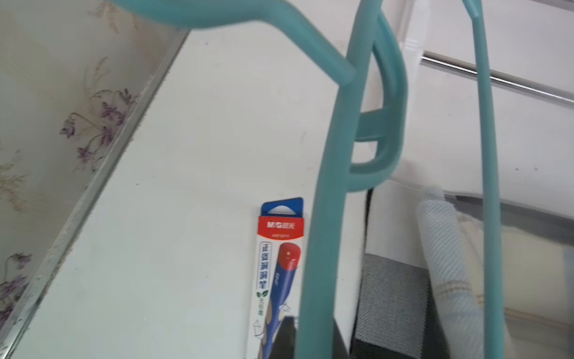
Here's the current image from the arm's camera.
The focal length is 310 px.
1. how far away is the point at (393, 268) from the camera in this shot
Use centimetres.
31.1 centimetres
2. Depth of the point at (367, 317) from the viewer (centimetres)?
29.9 centimetres
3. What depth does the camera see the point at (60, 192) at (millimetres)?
376 millimetres
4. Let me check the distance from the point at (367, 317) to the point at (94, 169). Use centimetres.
35.9 centimetres
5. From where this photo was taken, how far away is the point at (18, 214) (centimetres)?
33.9 centimetres
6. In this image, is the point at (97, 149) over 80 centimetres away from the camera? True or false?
false
